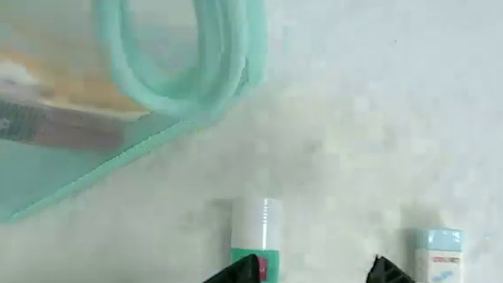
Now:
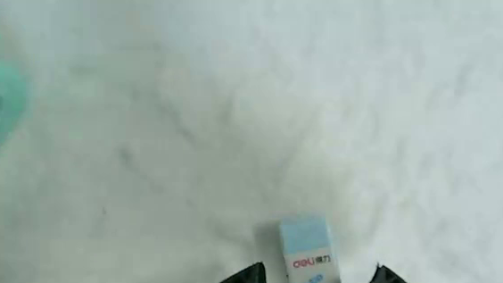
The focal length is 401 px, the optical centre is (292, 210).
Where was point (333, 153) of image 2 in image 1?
[473, 201]
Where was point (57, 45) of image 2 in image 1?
[292, 64]
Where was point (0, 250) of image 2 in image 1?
[199, 201]
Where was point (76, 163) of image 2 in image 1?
[279, 153]
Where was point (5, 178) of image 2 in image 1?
[222, 147]
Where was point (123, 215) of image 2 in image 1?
[303, 202]
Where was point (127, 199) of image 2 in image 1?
[309, 190]
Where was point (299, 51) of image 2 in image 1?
[465, 120]
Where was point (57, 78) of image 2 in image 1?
[285, 87]
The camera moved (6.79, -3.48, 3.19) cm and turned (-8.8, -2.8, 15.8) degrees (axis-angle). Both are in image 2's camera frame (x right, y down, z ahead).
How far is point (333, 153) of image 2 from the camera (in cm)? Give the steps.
Same point in image 1: (473, 201)
Lens distortion: small
With the camera's turn undone = (473, 201) rotated by (8.8, 2.8, -15.8) degrees = (483, 84)
Disparity in x = 483 − 333 = 150 px
Pixels from centre = 483 − 292 = 191 px
Depth = (focal length × move right − pixels from centre × move ahead) / disparity = (401 × 6.79 − 191 × 3.19) / 150 = (2722.79 − 609.29) / 150 = 2113.5 / 150 = 14.1 cm
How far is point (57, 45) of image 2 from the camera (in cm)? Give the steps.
Same point in image 1: (292, 64)
Lens distortion: small
With the camera's turn undone = (292, 64) rotated by (8.8, 2.8, -15.8) degrees = (261, -6)
Disparity in x = 261 − 57 = 204 px
Pixels from centre = 261 − 292 = -31 px
Depth = (focal length × move right − pixels from centre × move ahead) / disparity = (401 × 6.79 − (-31) × 3.19) / 204 = (2722.79 − (-98.89)) / 204 = 2821.68 / 204 = 13.8 cm
